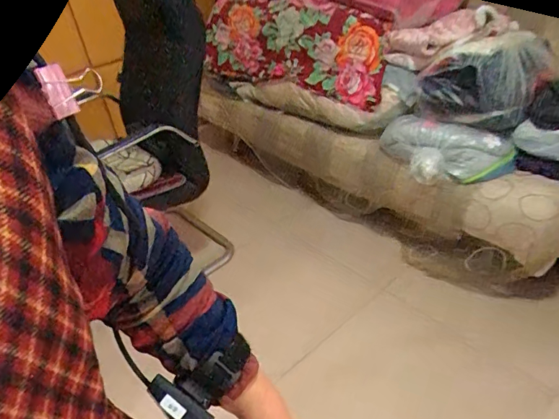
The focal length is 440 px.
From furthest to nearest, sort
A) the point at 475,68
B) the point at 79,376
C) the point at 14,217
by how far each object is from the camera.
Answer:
the point at 475,68 → the point at 79,376 → the point at 14,217

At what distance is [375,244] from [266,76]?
2.839ft

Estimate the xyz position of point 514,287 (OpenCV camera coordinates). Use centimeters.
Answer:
(79.3, 26.2, 149.2)

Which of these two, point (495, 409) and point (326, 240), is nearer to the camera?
point (495, 409)

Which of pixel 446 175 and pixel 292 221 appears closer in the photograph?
pixel 446 175

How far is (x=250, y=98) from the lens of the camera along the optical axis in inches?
80.14

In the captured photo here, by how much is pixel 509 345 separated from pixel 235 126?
1528mm

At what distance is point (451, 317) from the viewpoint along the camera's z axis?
1.544m

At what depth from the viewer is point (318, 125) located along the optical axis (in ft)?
5.815

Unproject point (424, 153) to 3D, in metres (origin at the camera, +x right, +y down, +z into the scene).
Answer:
(0.489, -0.189, 1.492)

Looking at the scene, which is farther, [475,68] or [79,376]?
[475,68]

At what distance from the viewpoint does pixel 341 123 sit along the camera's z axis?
174.6 centimetres

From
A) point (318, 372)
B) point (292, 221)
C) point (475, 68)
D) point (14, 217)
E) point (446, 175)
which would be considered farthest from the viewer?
point (292, 221)

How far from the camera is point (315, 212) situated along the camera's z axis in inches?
74.92

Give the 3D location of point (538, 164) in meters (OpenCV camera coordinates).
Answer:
(0.858, -0.149, 1.465)

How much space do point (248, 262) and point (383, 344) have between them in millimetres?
682

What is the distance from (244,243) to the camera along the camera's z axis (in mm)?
2010

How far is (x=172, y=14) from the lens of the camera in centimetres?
127.2

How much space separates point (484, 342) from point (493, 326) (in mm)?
69

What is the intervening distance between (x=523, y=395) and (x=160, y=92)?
4.727ft

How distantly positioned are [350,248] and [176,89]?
3.016 feet

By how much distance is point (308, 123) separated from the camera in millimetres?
1835

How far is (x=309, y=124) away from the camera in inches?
72.16
